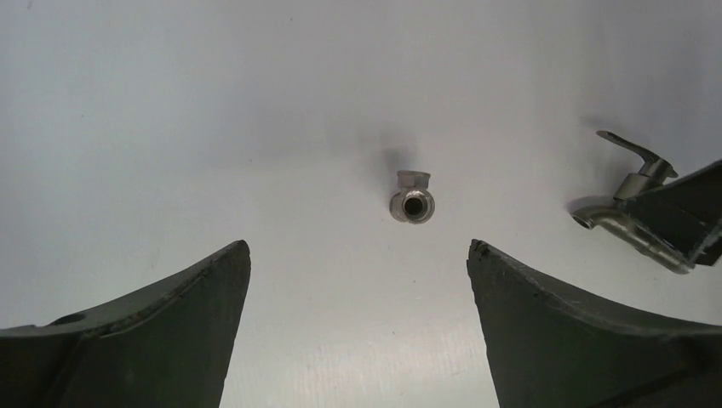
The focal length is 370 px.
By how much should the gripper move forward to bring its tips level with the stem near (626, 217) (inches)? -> About 4.0 inches.
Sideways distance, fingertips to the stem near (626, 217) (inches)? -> Best guess: 8.6 inches right.
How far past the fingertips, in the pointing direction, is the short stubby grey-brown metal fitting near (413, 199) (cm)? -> Something like 9.2 centimeters.
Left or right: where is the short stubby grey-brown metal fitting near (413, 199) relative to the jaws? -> The short stubby grey-brown metal fitting near (413, 199)? right.
